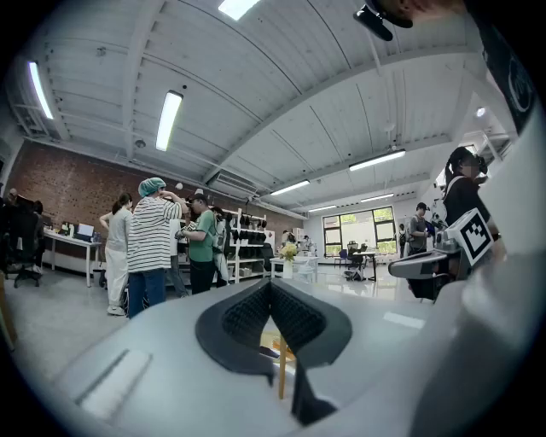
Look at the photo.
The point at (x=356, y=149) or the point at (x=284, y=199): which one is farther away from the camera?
The point at (x=284, y=199), by depth.
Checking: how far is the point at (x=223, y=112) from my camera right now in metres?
Maybe 1.64 meters.
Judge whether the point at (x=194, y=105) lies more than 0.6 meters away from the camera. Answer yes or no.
yes
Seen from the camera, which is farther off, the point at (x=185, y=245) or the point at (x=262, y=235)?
It would be the point at (x=262, y=235).
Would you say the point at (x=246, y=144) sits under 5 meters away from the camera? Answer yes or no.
yes
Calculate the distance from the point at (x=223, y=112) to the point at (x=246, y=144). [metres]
Close to 0.69 meters.
